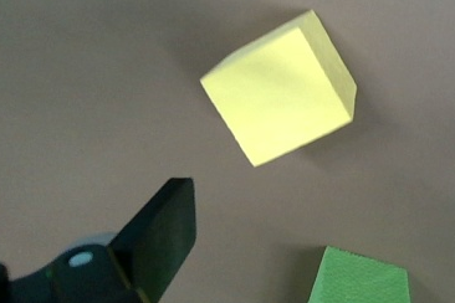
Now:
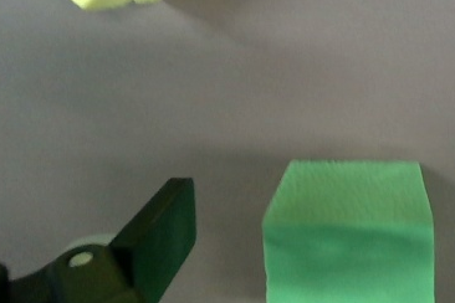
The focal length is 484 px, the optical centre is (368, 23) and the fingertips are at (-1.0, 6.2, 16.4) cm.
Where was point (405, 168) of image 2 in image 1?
[398, 273]
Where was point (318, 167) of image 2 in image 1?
[344, 257]
